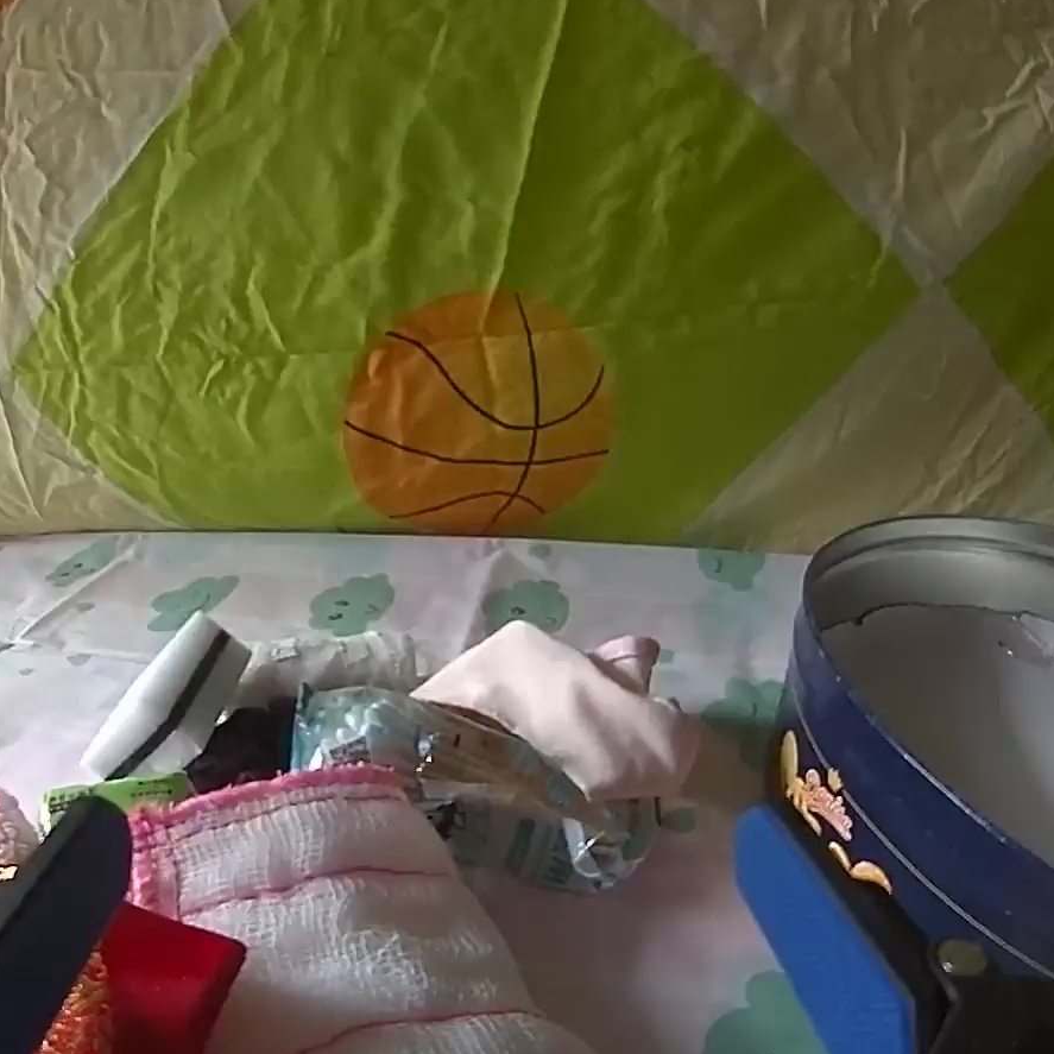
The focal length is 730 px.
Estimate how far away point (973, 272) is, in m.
0.280
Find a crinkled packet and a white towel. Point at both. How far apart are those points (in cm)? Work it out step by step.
Crinkled packet: pixel (500, 805), depth ≈ 20.6 cm
White towel: pixel (382, 1052), depth ≈ 12.5 cm
Gap in the image plane ≈ 4.3 cm
Depth gap = 20.6 - 12.5 = 8.1 cm
Straight-line distance = sqrt(gap in the image plane^2 + depth gap^2) = sqrt(4.3^2 + 8.1^2) = 9.2 cm
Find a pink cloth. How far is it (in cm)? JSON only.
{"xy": [586, 714], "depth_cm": 21.2}
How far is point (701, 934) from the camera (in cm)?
18.3
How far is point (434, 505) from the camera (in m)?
0.418
